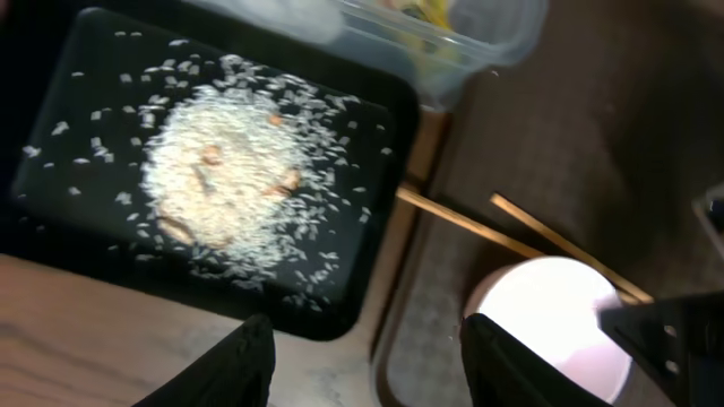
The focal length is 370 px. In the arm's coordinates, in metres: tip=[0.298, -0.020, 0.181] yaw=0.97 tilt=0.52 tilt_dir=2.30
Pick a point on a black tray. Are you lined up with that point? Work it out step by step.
Black tray: pixel (63, 227)
Going straight down, the gripper lands at: (329, 260)
Offset right in the picture: about -0.190 m
Offset up in the picture: about 0.024 m
Picture right, in the arm's axes = (cos(yaw), sin(yaw)) = (cos(0.97), sin(0.97)) = (0.565, 0.825)
Picture up, in the arm's axes = (-sin(yaw), cos(yaw)) = (-0.825, 0.565)
Move = offset right * picture right + offset up * picture up = -0.190 * (0.565, 0.825) + 0.024 * (-0.825, 0.565) = (-0.127, -0.143) m
New position = tip + move = (0.298, -0.020) + (-0.127, -0.143) = (0.171, -0.163) m
Length of the move = sqrt((-0.127)^2 + (-0.143)^2) = 0.191 m
Lined up (within 0.02 m)? 0.191 >= 0.02, so no
